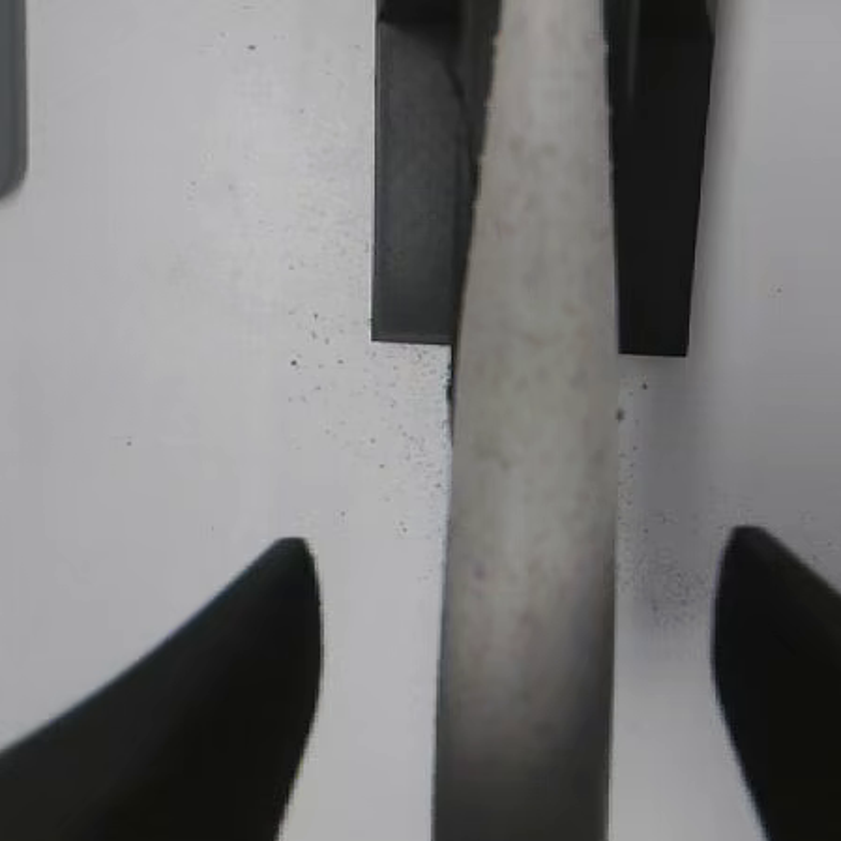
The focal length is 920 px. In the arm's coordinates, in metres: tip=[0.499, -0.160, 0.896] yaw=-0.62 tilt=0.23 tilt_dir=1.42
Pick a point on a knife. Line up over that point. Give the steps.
Knife: at (529, 471)
Where the gripper would land: (522, 607)
Offset right in the image ≈ 0.002 m
Offset up in the image ≈ 0.026 m
Image right, in the arm's axes = (cos(yaw), sin(yaw)) = (cos(-0.62), sin(-0.62)) = (0.814, -0.581)
Image up, in the arm's axes = (-sin(yaw), cos(yaw)) = (0.581, 0.814)
Move = offset right * image right + offset up * image up = 0.002 * (0.814, -0.581) + 0.026 * (0.581, 0.814) = (0.017, 0.020) m
Target = tip + move = (0.499, -0.160) + (0.017, 0.020) = (0.516, -0.140) m
Distance to move = sqrt(0.017^2 + 0.020^2) = 0.026 m
Lined up already (within 0.02 m)? 0.026 >= 0.02, so no
